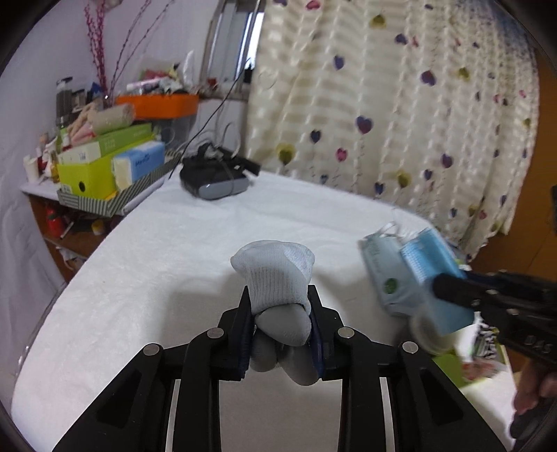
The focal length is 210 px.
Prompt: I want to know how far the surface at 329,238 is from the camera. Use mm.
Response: Its depth is about 379 millimetres.

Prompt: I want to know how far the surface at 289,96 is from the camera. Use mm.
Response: Its depth is about 550 millimetres.

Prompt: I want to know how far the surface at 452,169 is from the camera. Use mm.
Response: Its depth is about 662 millimetres.

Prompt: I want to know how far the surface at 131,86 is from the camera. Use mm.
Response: Its depth is about 441 millimetres.

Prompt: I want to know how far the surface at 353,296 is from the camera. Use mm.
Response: Its depth is about 279 millimetres.

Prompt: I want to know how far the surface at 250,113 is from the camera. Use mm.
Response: Its depth is about 532 millimetres.

